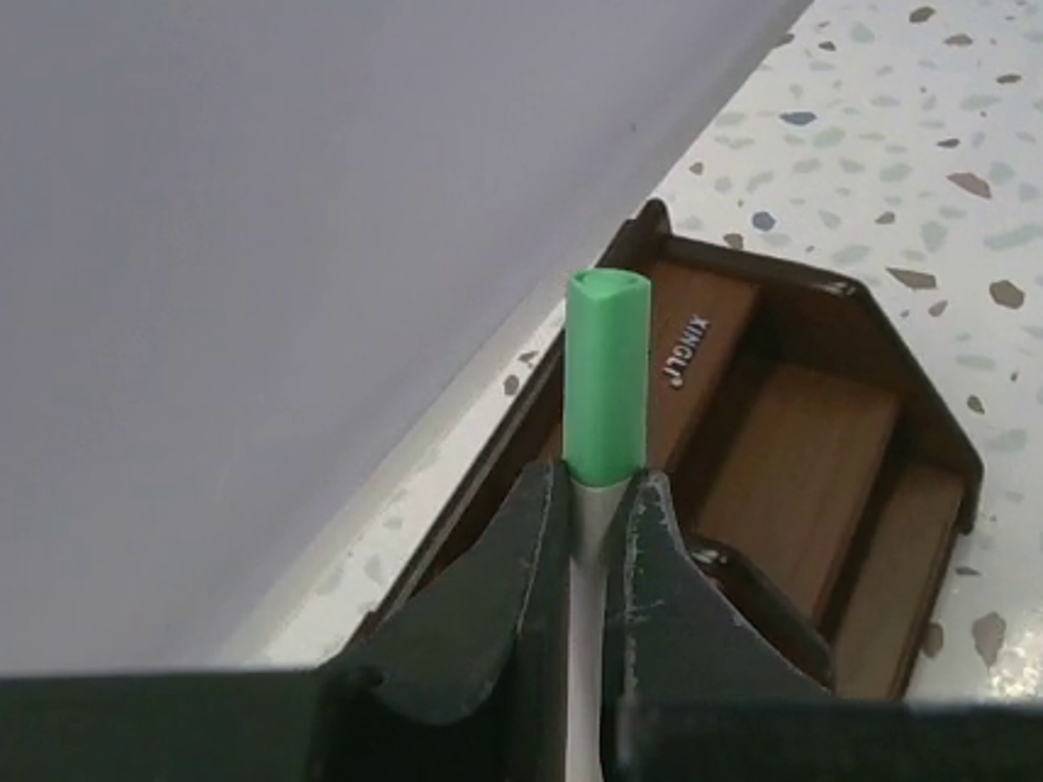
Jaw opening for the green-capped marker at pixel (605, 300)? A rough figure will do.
1 cm.
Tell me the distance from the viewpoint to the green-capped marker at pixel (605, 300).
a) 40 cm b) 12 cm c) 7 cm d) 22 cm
b
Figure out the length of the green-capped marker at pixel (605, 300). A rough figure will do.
3 cm.
